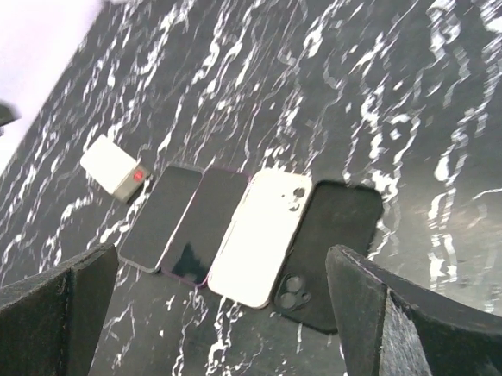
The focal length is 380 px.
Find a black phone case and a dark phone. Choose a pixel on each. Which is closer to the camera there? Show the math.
Black phone case: pixel (344, 209), depth ≈ 38.8 cm
Dark phone: pixel (143, 247), depth ≈ 48.5 cm
Depths: 38.8 < 48.5
Closer to the camera: black phone case
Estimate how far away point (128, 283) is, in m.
0.470
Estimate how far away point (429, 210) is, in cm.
35.2
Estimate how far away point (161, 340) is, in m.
0.415
